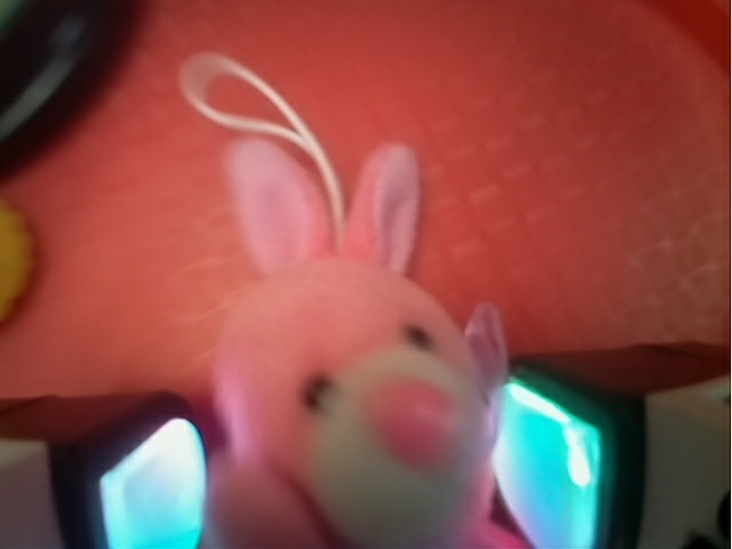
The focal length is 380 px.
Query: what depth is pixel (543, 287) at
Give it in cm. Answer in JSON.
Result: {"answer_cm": 8.1}
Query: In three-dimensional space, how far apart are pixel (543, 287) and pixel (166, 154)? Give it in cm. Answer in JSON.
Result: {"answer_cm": 9.2}
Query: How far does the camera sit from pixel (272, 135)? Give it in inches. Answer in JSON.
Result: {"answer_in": 3.5}
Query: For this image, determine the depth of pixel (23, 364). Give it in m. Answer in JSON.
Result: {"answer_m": 0.082}
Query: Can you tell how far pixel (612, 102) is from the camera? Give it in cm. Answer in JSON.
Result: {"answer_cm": 8.6}
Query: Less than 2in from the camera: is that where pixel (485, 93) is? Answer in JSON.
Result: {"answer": false}
